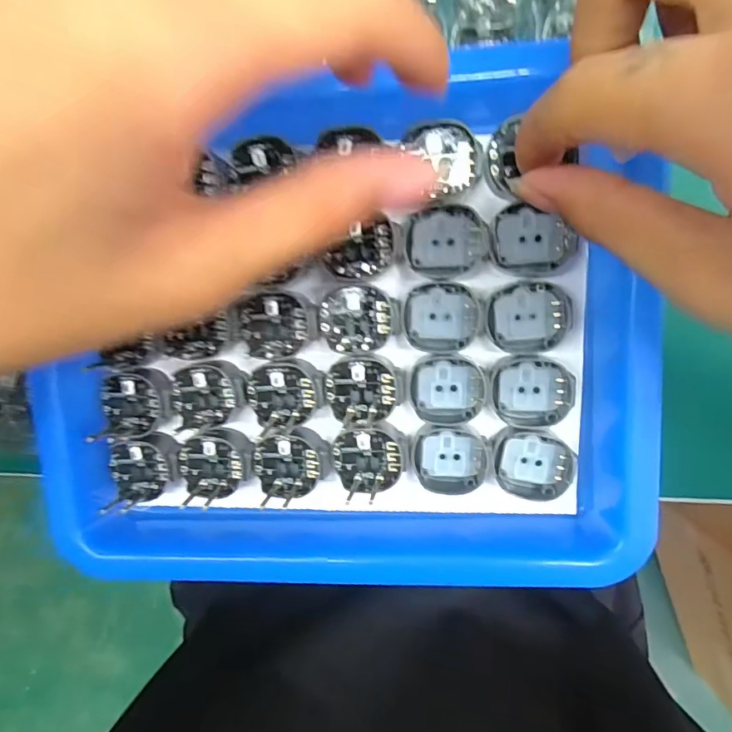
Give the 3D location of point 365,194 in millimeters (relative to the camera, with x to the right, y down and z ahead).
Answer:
(0, -39, 112)

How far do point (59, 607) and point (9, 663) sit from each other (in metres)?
0.179

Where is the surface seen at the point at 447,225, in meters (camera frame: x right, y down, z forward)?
(0.028, -0.048, 0.171)

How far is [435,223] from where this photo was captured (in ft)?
0.560

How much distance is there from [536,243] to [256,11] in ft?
0.399

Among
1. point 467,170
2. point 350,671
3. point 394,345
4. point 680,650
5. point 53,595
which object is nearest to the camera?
point 467,170

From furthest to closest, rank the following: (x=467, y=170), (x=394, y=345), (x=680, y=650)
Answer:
(x=680, y=650)
(x=394, y=345)
(x=467, y=170)

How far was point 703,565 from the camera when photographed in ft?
2.478

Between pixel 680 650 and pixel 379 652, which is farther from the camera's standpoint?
pixel 680 650

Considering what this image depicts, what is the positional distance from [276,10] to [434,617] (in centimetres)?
26.3

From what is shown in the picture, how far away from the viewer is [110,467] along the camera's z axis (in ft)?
0.638

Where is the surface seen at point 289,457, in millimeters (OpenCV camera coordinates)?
(-29, 35, 187)

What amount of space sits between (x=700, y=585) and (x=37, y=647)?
128.6cm

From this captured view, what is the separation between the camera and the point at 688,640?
0.888 meters

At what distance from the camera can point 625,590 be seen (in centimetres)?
37.1

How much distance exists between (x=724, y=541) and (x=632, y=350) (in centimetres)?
73.1

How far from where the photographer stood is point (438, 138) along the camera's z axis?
0.539 feet

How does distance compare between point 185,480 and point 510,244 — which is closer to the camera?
point 510,244

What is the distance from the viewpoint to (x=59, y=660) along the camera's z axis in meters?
1.074

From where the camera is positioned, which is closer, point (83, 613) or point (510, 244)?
point (510, 244)

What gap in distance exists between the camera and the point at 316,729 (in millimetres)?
209

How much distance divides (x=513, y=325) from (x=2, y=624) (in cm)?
125.0

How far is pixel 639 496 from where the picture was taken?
16.2 cm
